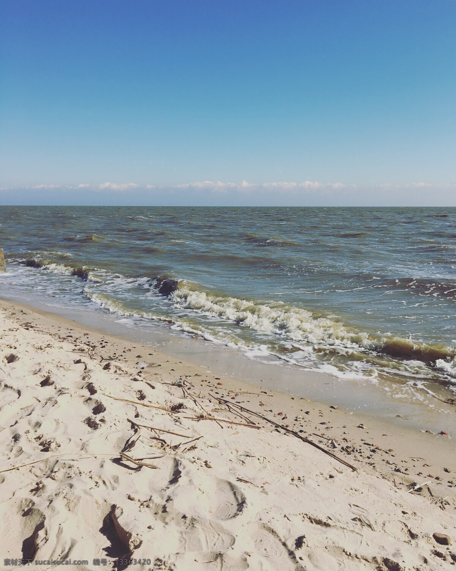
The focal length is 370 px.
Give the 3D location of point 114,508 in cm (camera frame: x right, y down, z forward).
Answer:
(-79, 154, 254)

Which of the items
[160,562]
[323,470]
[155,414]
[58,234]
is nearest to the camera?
[160,562]

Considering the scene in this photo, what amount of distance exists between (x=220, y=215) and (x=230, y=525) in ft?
198

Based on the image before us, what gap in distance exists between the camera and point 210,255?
1866 cm

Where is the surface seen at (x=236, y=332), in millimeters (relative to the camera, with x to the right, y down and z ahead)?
(178, 1031, 7988)

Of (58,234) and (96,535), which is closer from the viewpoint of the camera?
(96,535)

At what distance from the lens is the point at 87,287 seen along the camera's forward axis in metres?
12.4

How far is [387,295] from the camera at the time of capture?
10.9m

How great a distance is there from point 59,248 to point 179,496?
825 inches

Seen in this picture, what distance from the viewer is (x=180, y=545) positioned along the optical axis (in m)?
2.32

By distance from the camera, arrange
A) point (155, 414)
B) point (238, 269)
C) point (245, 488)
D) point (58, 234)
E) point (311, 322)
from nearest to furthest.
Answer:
1. point (245, 488)
2. point (155, 414)
3. point (311, 322)
4. point (238, 269)
5. point (58, 234)

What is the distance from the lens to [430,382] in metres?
5.79

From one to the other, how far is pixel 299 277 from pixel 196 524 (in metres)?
11.7

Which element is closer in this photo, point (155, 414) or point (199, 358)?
point (155, 414)

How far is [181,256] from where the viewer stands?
61.0 ft

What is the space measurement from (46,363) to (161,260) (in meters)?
12.6

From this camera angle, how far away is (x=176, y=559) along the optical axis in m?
2.21

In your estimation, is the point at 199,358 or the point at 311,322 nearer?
the point at 199,358

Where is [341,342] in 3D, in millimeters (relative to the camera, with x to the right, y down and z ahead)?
(2263, 1133, 7312)

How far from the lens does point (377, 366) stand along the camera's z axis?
6352 millimetres

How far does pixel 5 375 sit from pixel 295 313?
6052 millimetres

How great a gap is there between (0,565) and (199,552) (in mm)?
1144

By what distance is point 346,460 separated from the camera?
144 inches
